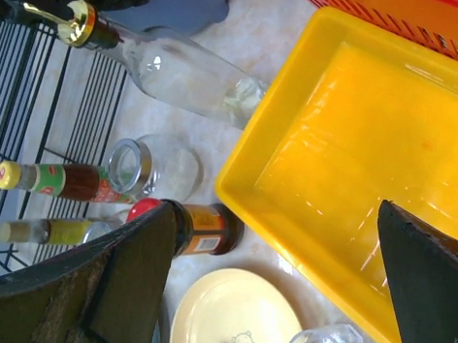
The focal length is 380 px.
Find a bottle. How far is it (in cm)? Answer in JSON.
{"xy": [79, 182], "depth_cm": 50.2}
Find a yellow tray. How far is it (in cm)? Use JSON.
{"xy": [370, 117], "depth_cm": 42.9}
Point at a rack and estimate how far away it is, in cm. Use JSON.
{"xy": [49, 95], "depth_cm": 76.0}
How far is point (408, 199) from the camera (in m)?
0.395
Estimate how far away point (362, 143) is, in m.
0.429
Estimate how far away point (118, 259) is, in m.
0.096
